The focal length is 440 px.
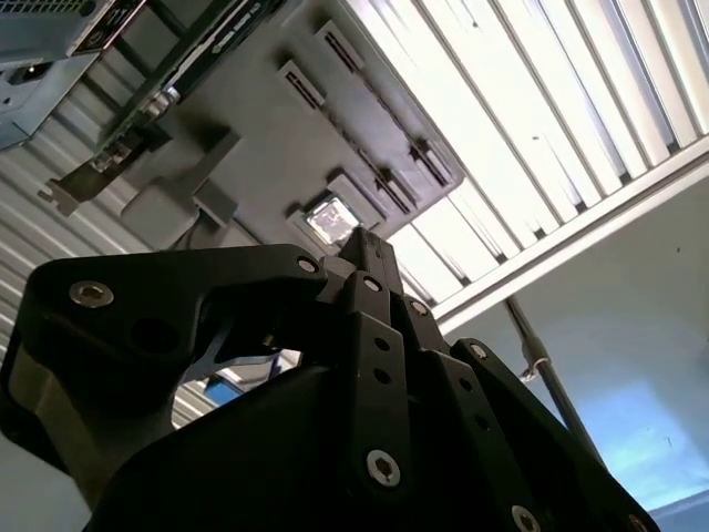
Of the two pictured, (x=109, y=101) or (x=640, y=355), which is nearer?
(x=109, y=101)

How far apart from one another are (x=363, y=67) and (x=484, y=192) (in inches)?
5.67

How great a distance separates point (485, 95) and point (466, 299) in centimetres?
19.0

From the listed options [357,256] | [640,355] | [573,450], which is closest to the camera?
[573,450]

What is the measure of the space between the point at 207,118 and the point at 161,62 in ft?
0.157

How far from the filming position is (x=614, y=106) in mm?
334

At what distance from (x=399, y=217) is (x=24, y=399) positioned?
320mm

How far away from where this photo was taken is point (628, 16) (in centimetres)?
30.1

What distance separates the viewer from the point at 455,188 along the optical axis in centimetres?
36.1

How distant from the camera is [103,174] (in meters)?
0.272

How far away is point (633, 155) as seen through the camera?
1.158 ft

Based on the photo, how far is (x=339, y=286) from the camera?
0.394ft

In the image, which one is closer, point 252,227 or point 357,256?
point 357,256

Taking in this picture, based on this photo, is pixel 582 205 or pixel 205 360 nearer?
pixel 205 360

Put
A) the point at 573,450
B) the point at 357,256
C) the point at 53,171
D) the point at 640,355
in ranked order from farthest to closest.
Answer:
the point at 640,355
the point at 53,171
the point at 357,256
the point at 573,450

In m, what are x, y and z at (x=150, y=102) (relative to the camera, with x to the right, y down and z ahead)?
(-0.120, -0.096, 0.256)

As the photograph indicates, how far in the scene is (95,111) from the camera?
334 millimetres

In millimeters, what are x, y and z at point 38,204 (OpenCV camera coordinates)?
(-272, -53, 374)

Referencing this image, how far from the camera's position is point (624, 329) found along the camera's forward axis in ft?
4.237

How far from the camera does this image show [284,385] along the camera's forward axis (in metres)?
0.079

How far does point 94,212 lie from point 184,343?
0.370 metres

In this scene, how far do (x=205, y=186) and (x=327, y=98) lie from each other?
4.60 inches

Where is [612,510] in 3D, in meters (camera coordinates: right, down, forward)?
(0.046, 0.043, 0.076)
